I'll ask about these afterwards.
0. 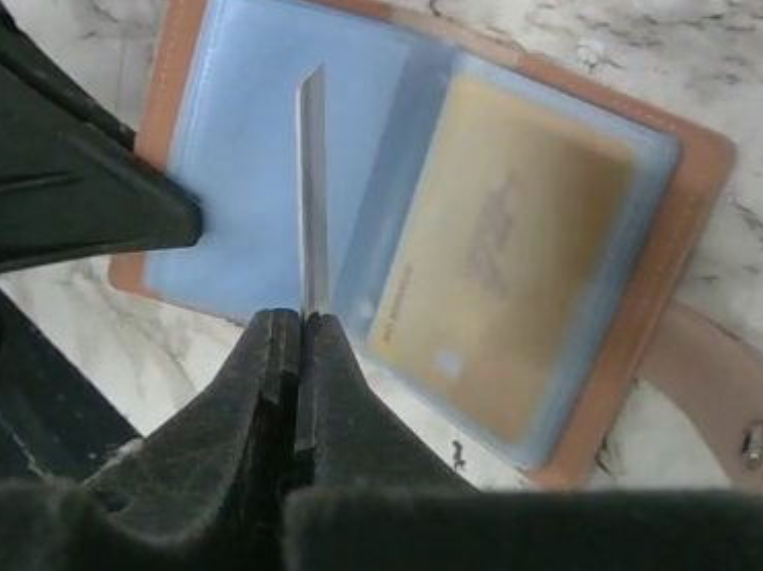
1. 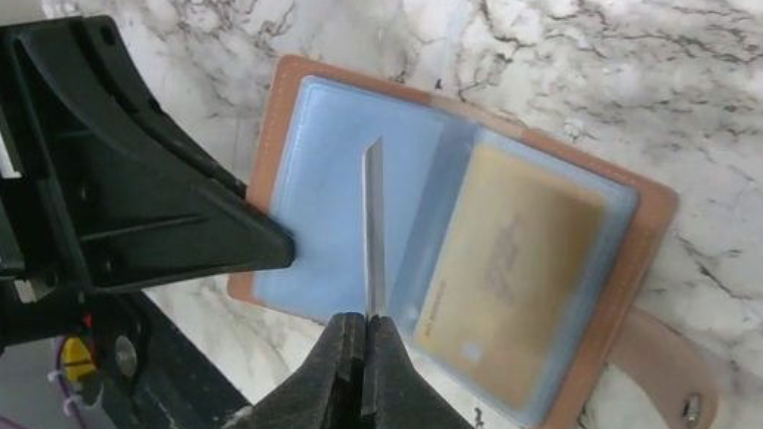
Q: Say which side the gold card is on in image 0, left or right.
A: Right
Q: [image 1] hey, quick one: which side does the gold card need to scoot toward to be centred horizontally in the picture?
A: Left
